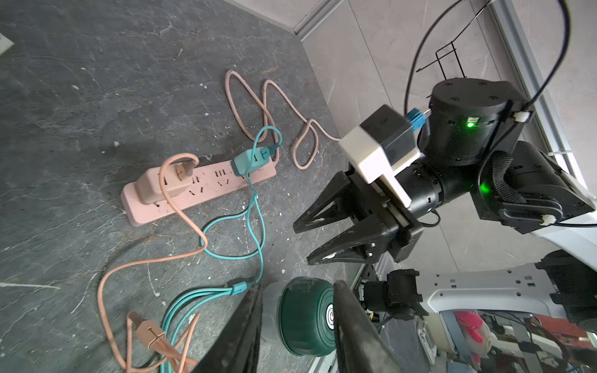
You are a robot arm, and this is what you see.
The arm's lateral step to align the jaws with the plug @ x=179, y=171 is 120 mm to the left.
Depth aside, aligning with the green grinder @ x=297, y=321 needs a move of 0 mm to the left and 175 mm down.
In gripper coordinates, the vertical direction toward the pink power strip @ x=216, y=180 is down.
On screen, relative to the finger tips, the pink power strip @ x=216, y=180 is higher.
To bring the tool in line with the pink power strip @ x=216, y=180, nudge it left.
